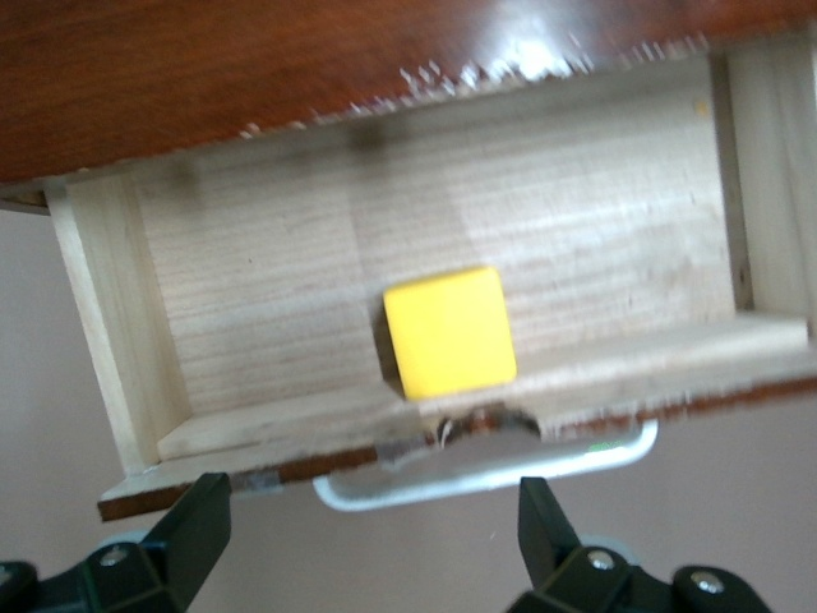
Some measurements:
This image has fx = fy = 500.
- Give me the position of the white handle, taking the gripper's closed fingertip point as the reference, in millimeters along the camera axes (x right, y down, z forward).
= (-23, 29, 76)
